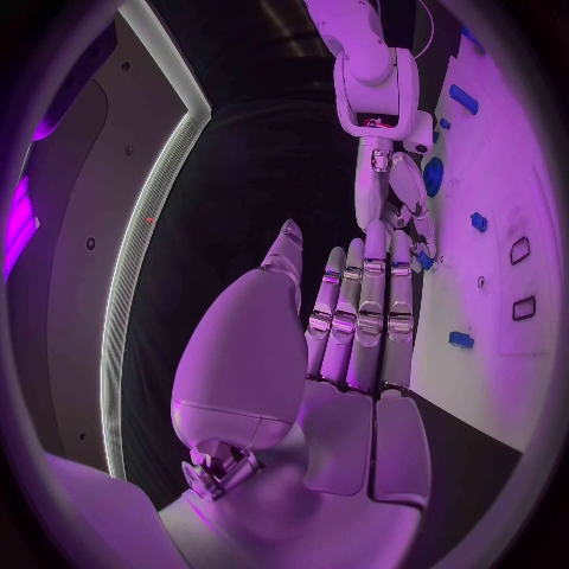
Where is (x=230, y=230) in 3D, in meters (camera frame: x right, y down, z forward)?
(-0.277, -0.209, 0.730)

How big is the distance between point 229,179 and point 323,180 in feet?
1.73

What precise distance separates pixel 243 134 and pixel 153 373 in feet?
4.42

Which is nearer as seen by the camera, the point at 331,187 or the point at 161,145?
the point at 331,187

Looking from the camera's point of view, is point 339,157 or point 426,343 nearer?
point 426,343

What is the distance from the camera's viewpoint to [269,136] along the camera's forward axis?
784 mm

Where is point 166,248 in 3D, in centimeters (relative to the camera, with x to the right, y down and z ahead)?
(-81.3, -19.5, 88.7)

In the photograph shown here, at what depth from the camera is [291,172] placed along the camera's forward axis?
0.69 m

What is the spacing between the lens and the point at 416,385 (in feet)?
0.57

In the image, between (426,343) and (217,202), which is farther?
(217,202)

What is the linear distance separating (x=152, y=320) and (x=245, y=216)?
2.717ft

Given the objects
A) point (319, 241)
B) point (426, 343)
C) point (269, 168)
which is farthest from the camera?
point (269, 168)

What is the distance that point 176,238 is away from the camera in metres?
0.87

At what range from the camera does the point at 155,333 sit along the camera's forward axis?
791mm

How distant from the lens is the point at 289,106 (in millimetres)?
800

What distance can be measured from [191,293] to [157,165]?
3.116ft

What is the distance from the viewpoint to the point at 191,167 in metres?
0.98

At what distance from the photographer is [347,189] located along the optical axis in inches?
23.39

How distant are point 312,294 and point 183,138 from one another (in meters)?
1.46

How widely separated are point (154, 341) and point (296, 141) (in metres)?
1.26

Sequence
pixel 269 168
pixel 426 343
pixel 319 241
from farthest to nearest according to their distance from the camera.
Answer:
pixel 269 168
pixel 319 241
pixel 426 343

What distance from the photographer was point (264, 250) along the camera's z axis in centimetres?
65.7

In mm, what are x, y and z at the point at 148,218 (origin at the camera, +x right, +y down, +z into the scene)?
(-1091, -414, 939)
